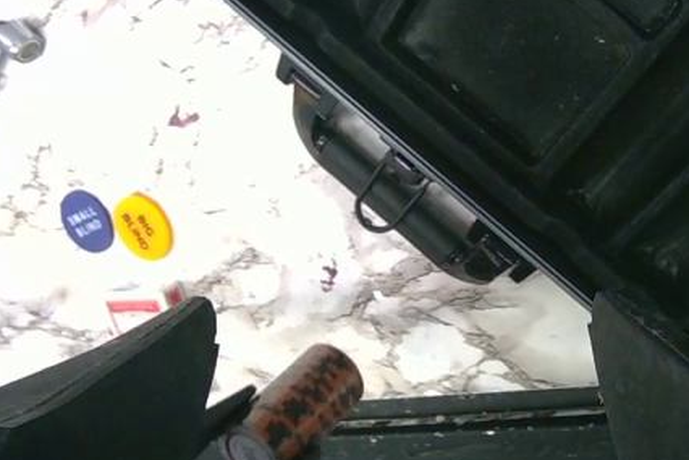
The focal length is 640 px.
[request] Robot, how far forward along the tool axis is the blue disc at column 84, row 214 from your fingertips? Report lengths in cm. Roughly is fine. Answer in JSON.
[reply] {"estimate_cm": 22}
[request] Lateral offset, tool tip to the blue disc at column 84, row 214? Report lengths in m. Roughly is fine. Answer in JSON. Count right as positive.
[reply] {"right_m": -0.24}
